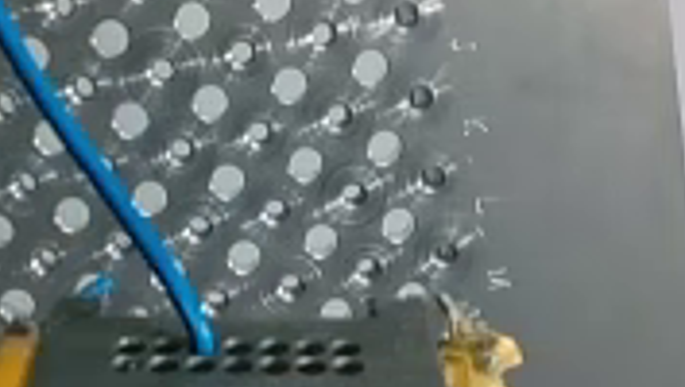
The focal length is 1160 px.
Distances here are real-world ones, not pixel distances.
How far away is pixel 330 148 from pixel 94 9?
67mm

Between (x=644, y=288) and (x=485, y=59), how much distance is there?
0.238ft

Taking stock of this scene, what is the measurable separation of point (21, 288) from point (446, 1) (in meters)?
0.127

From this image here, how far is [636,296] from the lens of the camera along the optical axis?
30.6 cm

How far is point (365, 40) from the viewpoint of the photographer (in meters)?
0.288

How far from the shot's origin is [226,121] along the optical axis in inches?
11.33

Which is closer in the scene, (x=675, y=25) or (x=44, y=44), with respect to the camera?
(x=44, y=44)

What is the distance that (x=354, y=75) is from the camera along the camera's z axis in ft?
0.944

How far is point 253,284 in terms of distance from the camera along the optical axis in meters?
0.296

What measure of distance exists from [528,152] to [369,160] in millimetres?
39

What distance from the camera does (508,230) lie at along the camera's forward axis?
30.0 cm

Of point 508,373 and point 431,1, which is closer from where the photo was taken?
point 431,1

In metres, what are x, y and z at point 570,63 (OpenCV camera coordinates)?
(0.055, -0.031, 0.293)

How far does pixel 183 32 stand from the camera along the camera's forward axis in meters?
0.283

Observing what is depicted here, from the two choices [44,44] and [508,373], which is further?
[508,373]

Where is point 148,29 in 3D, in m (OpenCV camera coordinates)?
(-0.047, -0.040, 0.282)

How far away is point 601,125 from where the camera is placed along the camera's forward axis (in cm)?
29.7

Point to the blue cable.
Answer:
(29,71)
